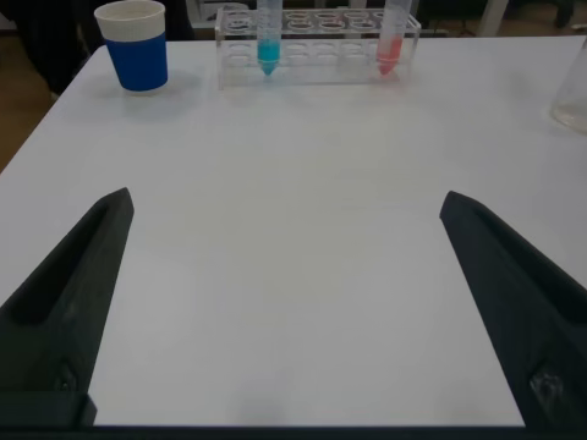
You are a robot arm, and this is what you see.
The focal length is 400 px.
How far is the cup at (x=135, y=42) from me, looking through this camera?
about 41 cm
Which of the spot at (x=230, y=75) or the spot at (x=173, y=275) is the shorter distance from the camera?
the spot at (x=173, y=275)
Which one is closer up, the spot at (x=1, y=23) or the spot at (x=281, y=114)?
the spot at (x=281, y=114)
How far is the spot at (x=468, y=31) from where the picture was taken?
about 285 cm
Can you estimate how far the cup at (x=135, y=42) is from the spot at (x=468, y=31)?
about 302 cm
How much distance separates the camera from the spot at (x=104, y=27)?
about 40 cm
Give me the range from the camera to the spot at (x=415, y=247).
about 31 cm
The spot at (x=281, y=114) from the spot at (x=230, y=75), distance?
about 11 cm
